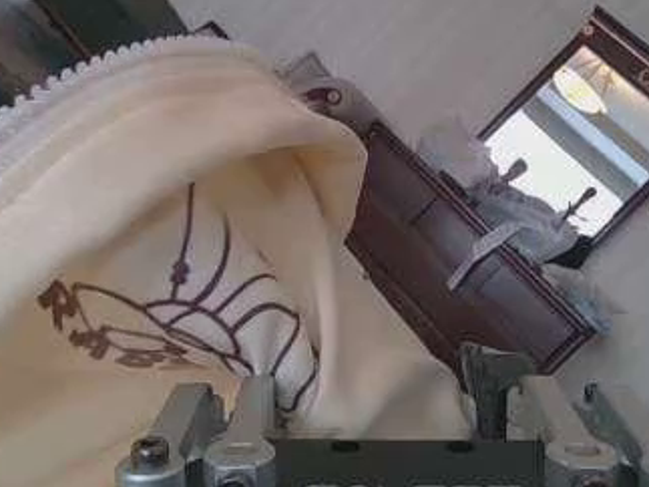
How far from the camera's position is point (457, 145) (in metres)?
3.205

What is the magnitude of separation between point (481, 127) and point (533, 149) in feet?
0.844

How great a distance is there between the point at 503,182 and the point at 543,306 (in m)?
0.571

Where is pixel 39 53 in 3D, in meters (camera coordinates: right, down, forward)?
(-1.306, -0.872, 3.580)

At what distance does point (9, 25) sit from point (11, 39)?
7.29 inches

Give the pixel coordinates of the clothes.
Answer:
(17, 369)

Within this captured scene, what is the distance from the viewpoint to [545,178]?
11.028ft

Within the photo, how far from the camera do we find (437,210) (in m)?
3.043

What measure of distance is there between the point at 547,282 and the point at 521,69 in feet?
3.627

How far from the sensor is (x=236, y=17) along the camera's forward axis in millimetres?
3983

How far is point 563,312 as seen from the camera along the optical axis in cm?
285.3

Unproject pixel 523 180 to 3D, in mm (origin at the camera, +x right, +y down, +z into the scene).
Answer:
(865, -276, 3387)

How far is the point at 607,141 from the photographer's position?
329.0cm

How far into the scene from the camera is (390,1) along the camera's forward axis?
3.727 meters

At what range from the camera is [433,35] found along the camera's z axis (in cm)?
364.2
